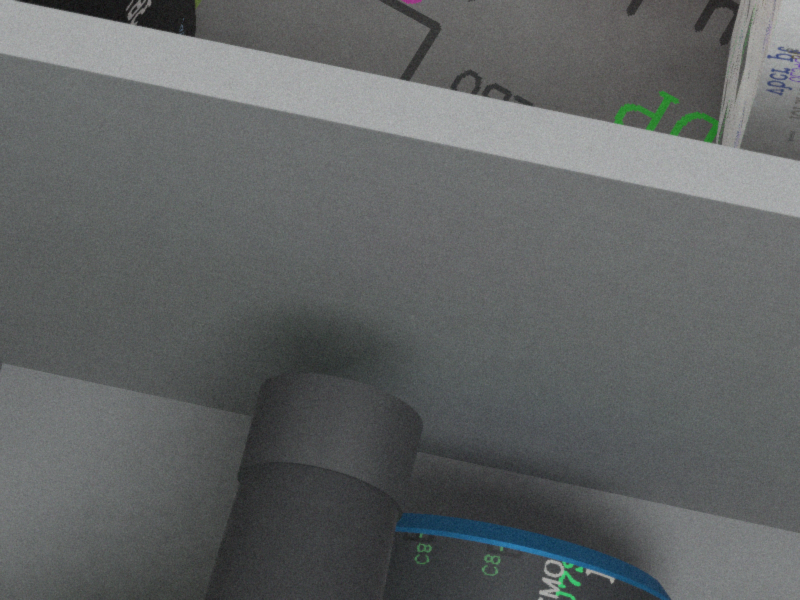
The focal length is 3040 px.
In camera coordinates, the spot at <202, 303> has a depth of 0.595 m.
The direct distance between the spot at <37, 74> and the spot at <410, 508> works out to 0.219 m.
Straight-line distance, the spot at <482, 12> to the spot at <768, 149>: 0.153 m.
